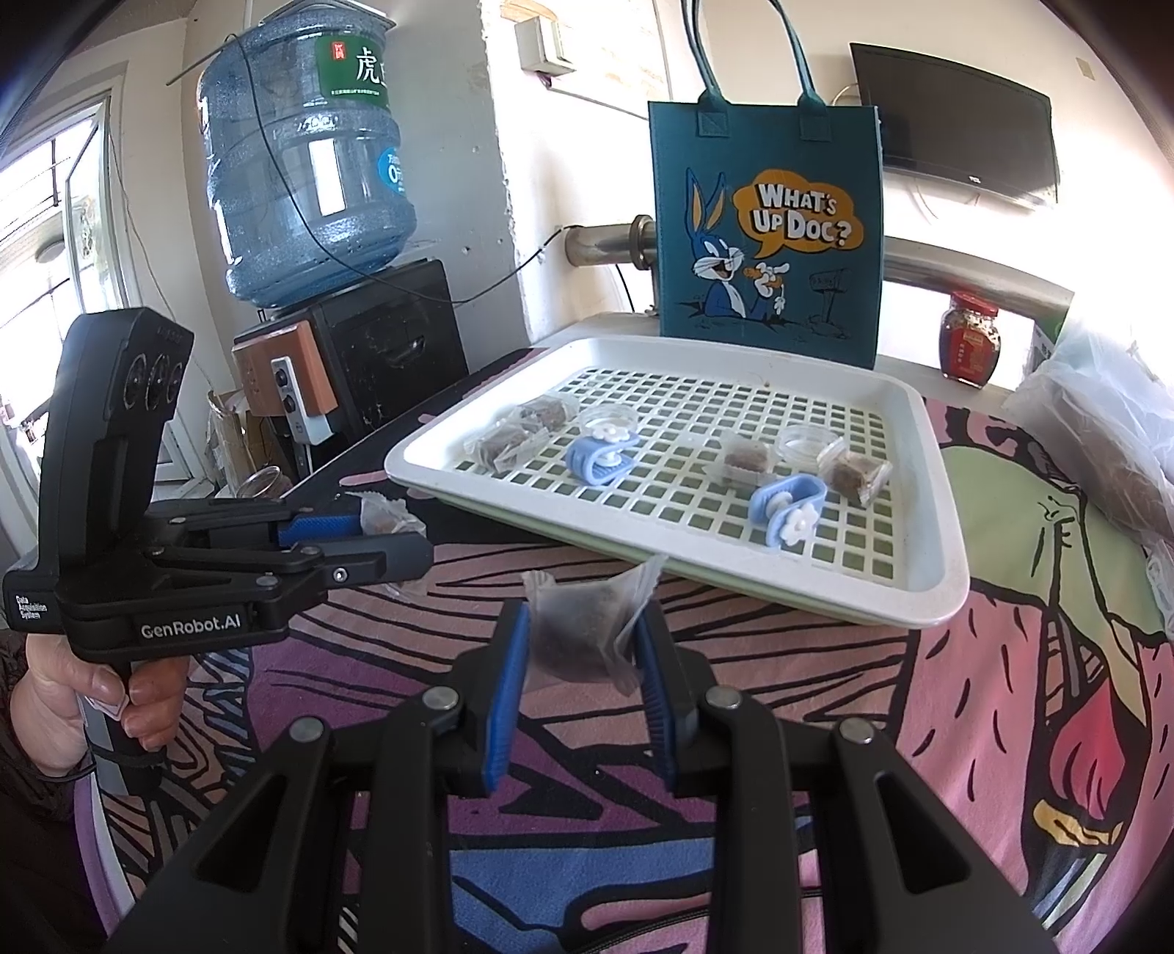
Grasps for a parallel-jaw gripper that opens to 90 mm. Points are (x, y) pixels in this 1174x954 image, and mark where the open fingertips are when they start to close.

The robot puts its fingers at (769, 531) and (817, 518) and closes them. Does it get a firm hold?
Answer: No

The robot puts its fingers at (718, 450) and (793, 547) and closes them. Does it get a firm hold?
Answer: Yes

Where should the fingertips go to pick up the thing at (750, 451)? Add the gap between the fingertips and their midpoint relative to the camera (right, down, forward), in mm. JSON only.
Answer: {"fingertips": [[704, 467], [823, 539]], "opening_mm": 81, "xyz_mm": [91, 3, 217]}

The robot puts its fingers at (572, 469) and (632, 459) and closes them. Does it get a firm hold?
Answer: No

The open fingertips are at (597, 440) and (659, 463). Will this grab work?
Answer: Yes

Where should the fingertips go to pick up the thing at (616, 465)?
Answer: [[541, 486], [657, 441]]

